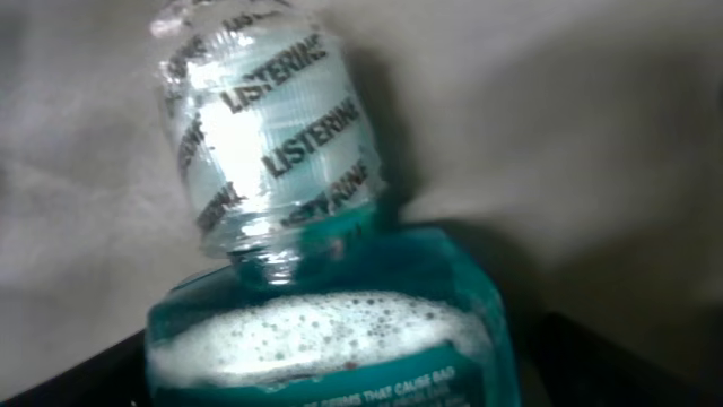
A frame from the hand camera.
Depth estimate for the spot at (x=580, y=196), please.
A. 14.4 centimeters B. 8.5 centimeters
B. 8.5 centimeters
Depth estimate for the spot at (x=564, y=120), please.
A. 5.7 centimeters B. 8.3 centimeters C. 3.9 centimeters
B. 8.3 centimeters
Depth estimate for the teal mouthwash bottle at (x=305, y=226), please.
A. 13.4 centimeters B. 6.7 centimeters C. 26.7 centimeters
B. 6.7 centimeters
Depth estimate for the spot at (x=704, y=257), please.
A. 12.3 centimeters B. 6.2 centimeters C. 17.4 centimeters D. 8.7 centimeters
D. 8.7 centimeters
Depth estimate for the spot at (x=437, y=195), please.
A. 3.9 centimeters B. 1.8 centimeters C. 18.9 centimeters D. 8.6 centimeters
D. 8.6 centimeters
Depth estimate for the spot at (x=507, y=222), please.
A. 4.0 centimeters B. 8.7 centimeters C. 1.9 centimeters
B. 8.7 centimeters
